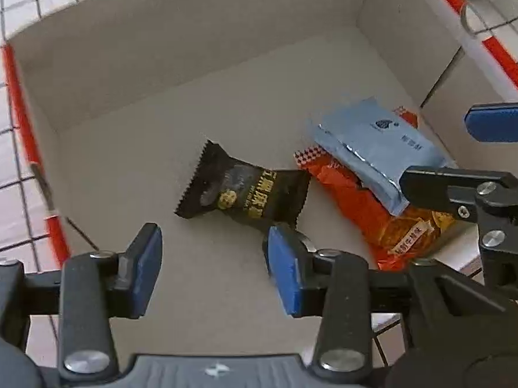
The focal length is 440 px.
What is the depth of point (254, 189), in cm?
24.8
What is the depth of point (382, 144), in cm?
25.3
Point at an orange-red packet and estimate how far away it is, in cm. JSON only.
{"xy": [388, 225], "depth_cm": 24.1}
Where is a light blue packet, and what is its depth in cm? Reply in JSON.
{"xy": [377, 149], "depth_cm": 25.1}
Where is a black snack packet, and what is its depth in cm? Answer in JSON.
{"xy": [243, 193], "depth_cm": 24.9}
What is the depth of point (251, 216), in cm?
24.3
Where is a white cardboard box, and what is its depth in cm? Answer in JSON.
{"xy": [191, 15], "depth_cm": 27.4}
